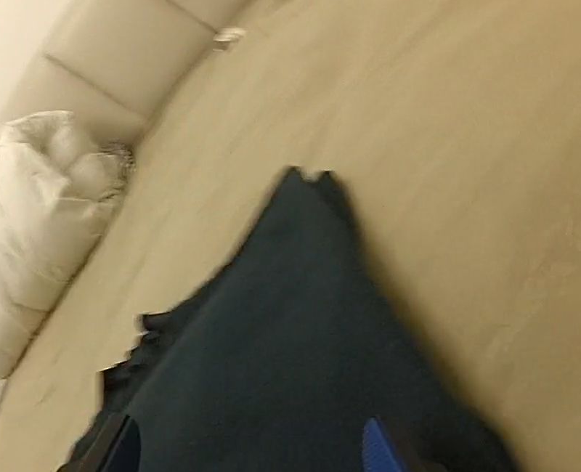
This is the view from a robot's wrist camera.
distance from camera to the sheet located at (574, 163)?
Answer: About 15.5 cm.
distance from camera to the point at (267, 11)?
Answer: About 109.3 cm.
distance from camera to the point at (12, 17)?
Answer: About 148.8 cm.
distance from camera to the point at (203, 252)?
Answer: About 43.3 cm.
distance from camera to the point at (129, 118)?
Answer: About 165.4 cm.
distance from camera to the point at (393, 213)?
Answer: About 23.0 cm.
